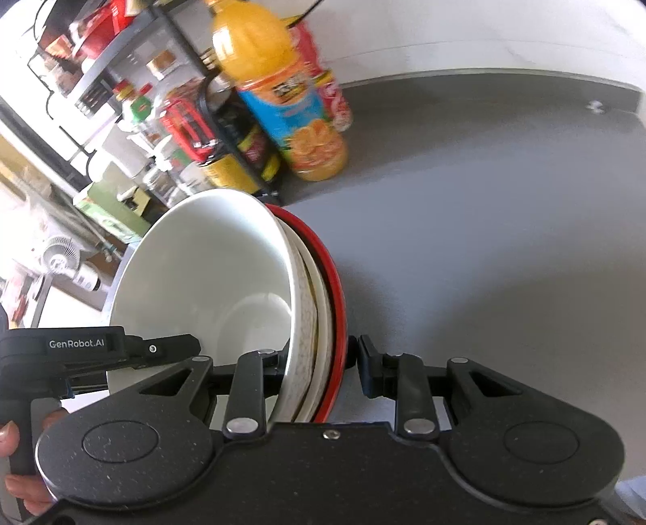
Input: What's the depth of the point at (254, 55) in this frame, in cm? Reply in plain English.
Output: The range from the camera to the point at (254, 55) is 23.6 centimeters.
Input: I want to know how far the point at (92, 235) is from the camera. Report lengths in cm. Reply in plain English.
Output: Measured from the camera, the point at (92, 235) is 106.4 centimeters away.
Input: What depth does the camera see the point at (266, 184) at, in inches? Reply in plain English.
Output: The distance from the camera to the point at (266, 184) is 14.8 inches.
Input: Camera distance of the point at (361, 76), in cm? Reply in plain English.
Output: In camera coordinates, the point at (361, 76) has a depth of 40.7 centimeters.
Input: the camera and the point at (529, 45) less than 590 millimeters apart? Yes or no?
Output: Yes.
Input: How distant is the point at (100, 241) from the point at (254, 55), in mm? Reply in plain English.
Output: The estimated distance from the point at (100, 241) to the point at (254, 55) is 1339 millimeters.
